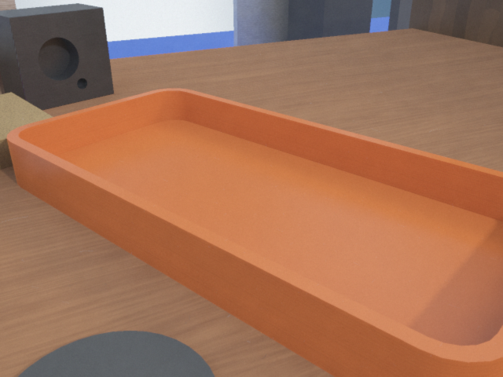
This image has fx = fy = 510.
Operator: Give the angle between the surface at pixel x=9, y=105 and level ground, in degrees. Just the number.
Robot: 8
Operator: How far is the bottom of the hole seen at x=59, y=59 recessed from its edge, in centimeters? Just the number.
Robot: 2.3
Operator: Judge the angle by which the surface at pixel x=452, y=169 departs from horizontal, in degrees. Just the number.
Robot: 90
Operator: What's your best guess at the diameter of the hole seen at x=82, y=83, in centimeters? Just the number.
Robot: 1.3
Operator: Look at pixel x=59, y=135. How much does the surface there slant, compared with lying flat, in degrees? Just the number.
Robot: 90
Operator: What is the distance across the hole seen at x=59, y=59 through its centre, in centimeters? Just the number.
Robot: 4.9
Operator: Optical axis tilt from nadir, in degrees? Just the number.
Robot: 63
